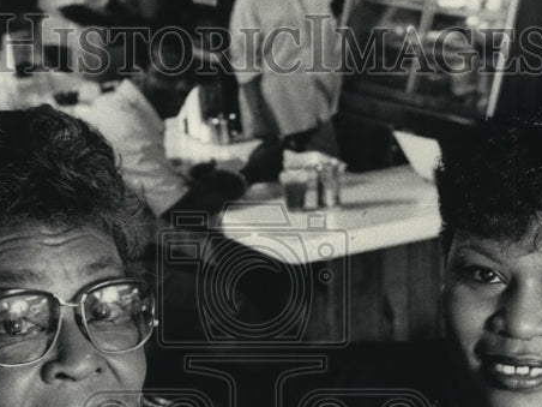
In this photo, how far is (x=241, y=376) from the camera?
3.04 metres

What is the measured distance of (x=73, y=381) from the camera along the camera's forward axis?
1.65 metres

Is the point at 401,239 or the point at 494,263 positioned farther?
the point at 401,239

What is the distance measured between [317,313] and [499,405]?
2.43 m

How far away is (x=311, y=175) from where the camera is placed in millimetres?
4191

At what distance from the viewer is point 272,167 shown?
182 inches

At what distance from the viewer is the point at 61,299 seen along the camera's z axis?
1.68 metres

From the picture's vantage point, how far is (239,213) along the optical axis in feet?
13.7

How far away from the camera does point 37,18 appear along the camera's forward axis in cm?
803

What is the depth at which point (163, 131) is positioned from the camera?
4.23 m

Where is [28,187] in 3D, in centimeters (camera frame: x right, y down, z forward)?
(-34, -2, 171)

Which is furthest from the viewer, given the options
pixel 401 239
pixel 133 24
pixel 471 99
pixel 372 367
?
pixel 133 24

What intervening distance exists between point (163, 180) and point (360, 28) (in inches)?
77.2

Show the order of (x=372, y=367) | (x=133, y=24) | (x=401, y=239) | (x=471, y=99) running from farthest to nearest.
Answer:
(x=133, y=24) > (x=471, y=99) > (x=401, y=239) > (x=372, y=367)

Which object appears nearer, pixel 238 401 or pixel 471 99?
pixel 238 401

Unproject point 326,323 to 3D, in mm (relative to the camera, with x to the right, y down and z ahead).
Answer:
(190, 409, 4218)

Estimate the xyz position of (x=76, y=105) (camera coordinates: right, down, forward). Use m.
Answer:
(-0.79, -0.40, 4.98)

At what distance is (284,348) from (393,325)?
0.71 m

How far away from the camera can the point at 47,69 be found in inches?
230

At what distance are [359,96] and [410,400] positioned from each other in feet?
13.2

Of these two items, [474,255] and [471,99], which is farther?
[471,99]

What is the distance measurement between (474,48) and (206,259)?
1807 mm

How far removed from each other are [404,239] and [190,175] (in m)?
0.86
